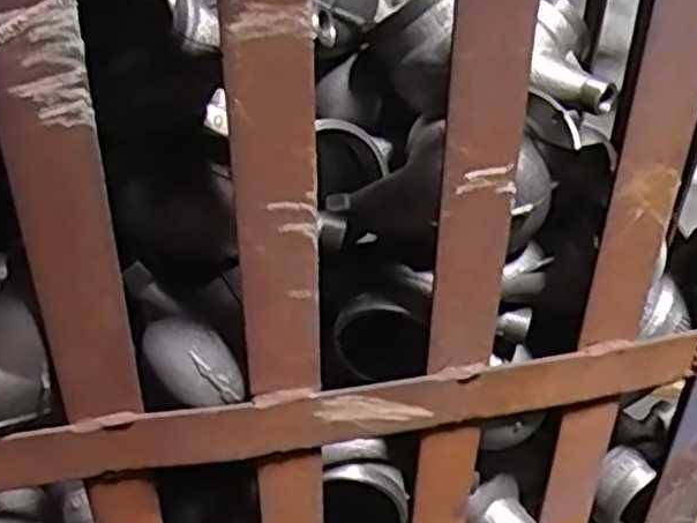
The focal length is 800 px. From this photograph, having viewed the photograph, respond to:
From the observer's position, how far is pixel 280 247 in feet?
1.328

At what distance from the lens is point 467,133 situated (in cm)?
39.3

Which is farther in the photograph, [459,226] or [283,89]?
[459,226]

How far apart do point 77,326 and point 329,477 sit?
196mm

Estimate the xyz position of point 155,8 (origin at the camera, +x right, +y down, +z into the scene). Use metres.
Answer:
(-0.088, -0.116, 0.364)

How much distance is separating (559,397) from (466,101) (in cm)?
22.2

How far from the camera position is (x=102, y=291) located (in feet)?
1.285

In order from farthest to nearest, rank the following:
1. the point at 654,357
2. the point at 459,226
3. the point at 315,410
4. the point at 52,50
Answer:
1. the point at 654,357
2. the point at 315,410
3. the point at 459,226
4. the point at 52,50

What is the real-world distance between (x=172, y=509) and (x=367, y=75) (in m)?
0.320

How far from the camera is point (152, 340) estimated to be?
467 mm

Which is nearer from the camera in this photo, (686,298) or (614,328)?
(614,328)

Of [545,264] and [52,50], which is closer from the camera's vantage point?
[52,50]

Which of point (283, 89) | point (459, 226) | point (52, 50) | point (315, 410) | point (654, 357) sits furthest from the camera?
point (654, 357)

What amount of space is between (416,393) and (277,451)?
90 millimetres

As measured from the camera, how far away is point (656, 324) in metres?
0.532

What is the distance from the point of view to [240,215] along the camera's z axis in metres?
0.393

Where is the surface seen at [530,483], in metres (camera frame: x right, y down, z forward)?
(0.135, 0.166, 0.608)

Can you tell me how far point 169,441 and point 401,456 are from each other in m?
0.159

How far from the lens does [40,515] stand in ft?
1.608

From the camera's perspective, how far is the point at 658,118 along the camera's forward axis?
417mm

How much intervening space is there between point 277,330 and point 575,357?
19.1cm

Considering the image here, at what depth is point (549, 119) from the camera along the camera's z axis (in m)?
0.571

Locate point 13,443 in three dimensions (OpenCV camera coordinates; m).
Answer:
(-0.181, 0.099, 0.426)
